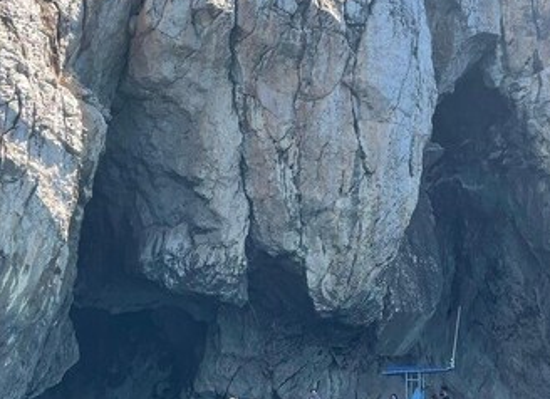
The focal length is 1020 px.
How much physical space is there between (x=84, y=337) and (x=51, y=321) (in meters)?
11.6

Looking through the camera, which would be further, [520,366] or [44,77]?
[520,366]

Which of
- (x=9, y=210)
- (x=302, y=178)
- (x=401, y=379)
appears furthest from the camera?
(x=401, y=379)

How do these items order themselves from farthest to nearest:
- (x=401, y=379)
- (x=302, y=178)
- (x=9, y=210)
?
(x=401, y=379) → (x=302, y=178) → (x=9, y=210)

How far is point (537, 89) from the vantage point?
41218mm

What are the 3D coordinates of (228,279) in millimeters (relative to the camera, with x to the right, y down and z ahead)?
(-1598, 2800, 35919)

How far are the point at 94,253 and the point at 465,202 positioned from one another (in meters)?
16.1

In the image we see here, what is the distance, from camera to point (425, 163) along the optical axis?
4360cm

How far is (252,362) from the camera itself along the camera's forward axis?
41441mm

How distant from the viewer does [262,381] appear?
137 ft

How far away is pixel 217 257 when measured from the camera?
116ft

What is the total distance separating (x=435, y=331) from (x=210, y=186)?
50.0ft

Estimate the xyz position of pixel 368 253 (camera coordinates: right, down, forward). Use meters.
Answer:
(3.34, 1.96, 36.53)

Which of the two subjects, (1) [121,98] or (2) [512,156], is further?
(2) [512,156]

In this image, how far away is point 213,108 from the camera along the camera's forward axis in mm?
34611

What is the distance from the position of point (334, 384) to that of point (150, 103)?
15.2 m

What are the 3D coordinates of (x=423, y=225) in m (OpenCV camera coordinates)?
(6.31, 1.11, 43.26)

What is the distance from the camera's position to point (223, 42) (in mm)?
33834

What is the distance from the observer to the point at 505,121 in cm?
4219

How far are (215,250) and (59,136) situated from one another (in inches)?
287

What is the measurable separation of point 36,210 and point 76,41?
540 centimetres

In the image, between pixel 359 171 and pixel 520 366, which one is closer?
pixel 359 171

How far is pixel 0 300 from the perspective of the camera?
102 ft
